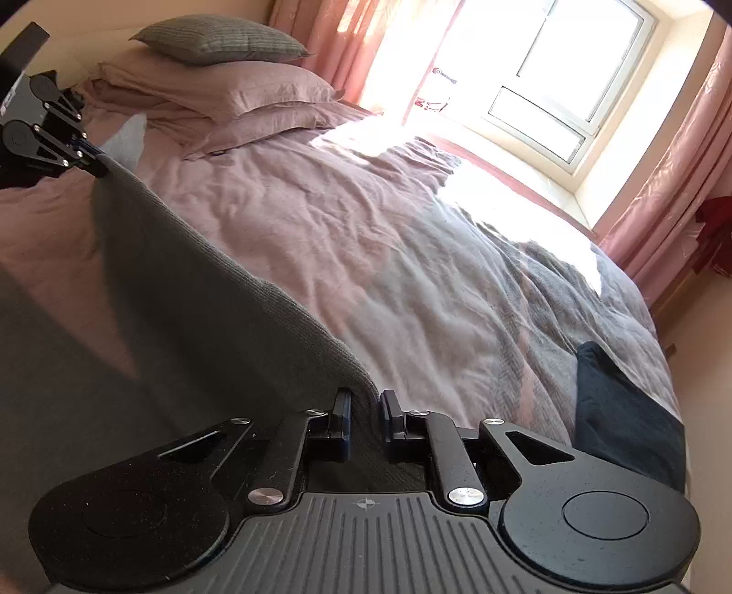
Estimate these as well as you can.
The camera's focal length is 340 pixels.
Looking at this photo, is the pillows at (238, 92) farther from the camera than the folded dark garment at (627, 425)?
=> Yep.
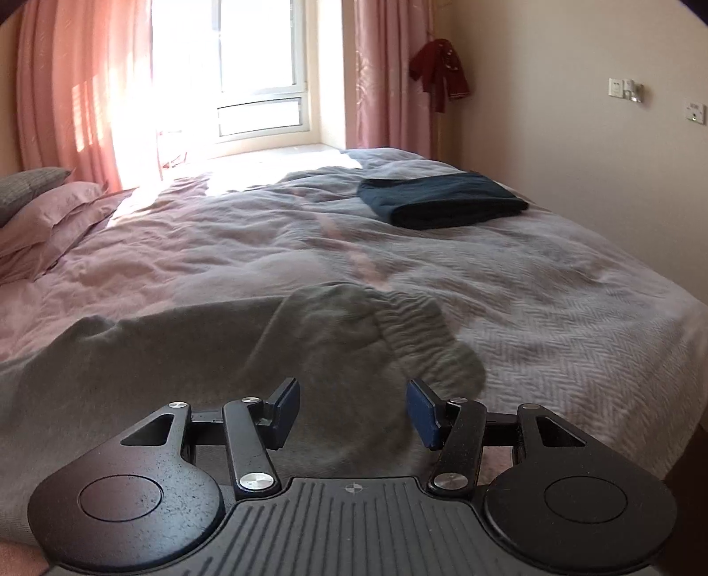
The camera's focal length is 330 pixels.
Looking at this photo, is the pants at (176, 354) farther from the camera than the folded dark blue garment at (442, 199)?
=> Nope.
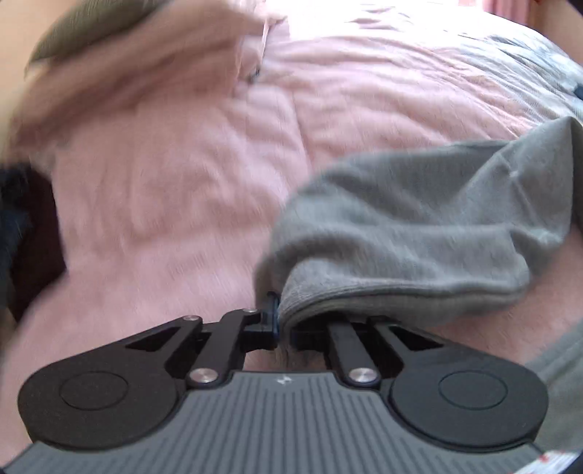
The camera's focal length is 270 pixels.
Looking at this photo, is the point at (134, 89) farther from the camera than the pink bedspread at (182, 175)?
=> Yep.
